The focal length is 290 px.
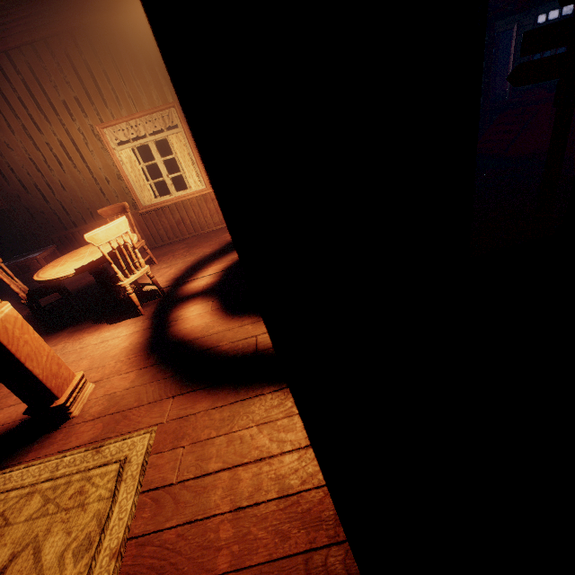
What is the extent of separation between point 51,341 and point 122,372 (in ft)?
5.97

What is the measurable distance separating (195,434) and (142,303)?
2.70 meters

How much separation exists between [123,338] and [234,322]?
4.80 feet

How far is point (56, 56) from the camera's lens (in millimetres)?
4789

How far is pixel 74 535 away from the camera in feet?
5.58

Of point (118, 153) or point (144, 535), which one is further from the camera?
point (118, 153)

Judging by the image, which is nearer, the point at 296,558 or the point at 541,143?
the point at 296,558

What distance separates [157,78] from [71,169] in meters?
2.43

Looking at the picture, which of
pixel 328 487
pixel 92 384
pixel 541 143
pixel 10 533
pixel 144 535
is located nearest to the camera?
pixel 328 487

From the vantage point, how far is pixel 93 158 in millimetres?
5570

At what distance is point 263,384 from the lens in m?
2.33

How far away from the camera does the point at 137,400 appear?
255 centimetres

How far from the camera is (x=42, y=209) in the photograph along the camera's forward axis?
590 cm

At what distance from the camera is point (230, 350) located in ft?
9.17

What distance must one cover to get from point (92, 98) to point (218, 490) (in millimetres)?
6469

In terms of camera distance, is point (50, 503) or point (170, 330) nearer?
point (50, 503)

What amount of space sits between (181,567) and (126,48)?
6.78 m

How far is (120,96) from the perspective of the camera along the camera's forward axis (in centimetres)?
515

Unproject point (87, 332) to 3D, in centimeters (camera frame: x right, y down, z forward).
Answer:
(-269, 61, 388)

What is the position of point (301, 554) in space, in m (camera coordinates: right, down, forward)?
(0.07, 1.29, 1.38)

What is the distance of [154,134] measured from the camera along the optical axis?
23859 mm

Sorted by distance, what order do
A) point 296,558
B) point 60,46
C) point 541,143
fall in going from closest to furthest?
point 296,558
point 60,46
point 541,143

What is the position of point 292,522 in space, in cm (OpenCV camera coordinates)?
(3, 123, 150)
